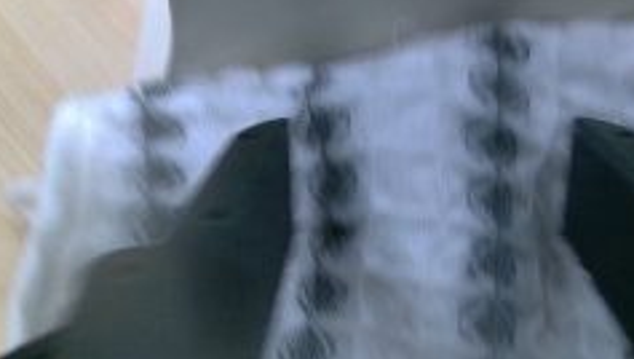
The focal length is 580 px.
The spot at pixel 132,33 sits 0.17 meters from the camera.
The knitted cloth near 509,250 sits 0.10 meters from the camera.
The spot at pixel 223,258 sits 0.07 meters from the camera.
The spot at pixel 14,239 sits 0.14 meters from the camera.
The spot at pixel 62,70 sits 0.16 meters from the camera.
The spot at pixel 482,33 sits 0.10 meters from the camera.
